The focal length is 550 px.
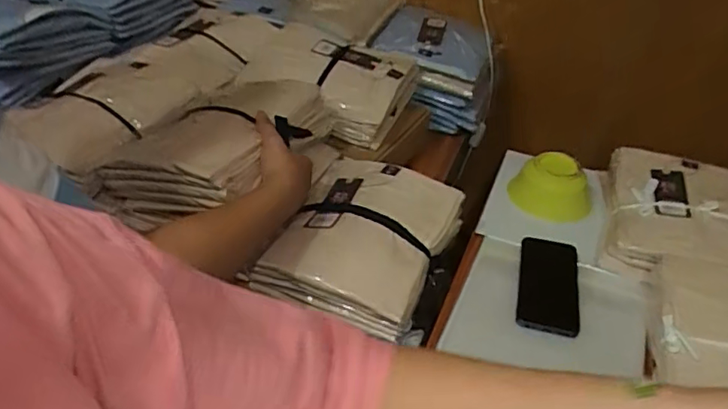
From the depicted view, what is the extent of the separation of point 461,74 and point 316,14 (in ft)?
0.957

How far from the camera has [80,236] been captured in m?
0.225

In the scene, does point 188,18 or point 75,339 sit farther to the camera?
point 188,18

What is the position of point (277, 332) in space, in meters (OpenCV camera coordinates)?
(-0.050, 0.074, 0.316)

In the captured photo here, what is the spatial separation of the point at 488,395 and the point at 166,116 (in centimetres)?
67.8

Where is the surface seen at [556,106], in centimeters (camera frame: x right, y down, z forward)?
(39.9, -20.4, 114.3)

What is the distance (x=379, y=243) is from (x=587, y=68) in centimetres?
73.4

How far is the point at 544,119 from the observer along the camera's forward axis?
120.1 centimetres

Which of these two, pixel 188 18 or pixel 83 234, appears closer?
pixel 83 234

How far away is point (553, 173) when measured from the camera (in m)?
0.887

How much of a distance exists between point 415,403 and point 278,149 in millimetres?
435

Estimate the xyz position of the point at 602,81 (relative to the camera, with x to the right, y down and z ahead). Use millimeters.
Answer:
(488, -252, 1129)

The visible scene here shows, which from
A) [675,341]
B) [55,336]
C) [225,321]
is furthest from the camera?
[675,341]

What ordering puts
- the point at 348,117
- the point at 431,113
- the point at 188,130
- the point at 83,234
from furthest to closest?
1. the point at 431,113
2. the point at 348,117
3. the point at 188,130
4. the point at 83,234

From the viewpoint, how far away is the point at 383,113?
2.930 feet

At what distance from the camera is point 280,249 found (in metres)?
0.711

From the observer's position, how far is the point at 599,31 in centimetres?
101.8

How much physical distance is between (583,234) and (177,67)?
72.6cm

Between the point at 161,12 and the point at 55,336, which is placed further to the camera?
the point at 161,12

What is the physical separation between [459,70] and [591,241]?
1.342 ft

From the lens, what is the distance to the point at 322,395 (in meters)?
0.323

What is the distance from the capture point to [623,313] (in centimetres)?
73.1

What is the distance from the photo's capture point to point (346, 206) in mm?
748
